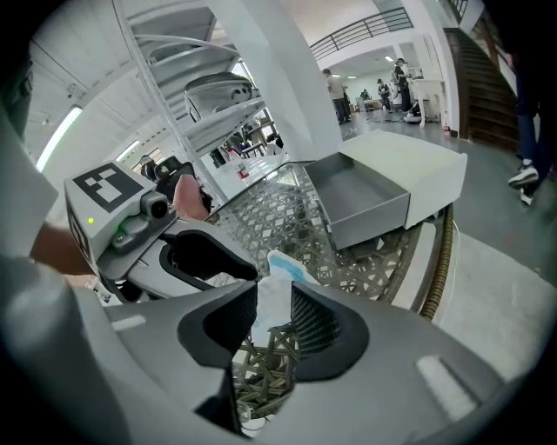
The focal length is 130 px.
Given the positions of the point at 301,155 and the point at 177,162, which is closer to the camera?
the point at 301,155

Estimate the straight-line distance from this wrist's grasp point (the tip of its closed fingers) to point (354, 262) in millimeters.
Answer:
141

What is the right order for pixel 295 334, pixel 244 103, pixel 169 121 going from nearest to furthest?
pixel 295 334, pixel 169 121, pixel 244 103

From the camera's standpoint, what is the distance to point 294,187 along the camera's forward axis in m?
0.431

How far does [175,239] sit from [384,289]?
0.249 meters

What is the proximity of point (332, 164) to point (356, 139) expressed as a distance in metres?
0.096

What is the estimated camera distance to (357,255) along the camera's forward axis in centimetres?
17.8

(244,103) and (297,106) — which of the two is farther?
(244,103)

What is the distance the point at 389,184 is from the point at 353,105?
5285 millimetres

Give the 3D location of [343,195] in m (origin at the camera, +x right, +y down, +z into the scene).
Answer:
(0.148, -0.050, 0.273)

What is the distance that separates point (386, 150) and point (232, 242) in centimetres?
31.7

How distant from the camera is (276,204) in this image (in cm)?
39.7

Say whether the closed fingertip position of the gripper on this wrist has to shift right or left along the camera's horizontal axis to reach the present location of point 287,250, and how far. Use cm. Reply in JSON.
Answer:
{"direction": "right", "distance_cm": 2.8}

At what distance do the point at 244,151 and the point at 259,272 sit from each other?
2.283 m

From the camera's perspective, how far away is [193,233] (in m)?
0.133

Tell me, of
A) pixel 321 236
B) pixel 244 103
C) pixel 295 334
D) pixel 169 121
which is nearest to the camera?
pixel 295 334

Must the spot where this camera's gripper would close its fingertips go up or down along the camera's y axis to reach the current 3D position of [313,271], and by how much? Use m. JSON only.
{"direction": "down", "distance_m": 0.032}

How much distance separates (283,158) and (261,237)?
0.649 m

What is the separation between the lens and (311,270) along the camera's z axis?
0.646 feet

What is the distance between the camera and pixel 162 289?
0.073 m

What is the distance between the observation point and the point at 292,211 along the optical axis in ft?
1.101

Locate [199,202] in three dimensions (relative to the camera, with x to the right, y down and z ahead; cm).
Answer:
(-69.9, -13.2, 109.2)

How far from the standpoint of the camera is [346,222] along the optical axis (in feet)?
0.509

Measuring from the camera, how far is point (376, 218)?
0.151m

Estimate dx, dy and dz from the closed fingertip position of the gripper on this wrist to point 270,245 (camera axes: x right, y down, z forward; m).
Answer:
(-0.007, 0.008, 0.175)

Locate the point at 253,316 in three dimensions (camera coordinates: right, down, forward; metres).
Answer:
(-0.020, 0.087, 0.099)

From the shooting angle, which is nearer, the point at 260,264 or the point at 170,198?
the point at 260,264
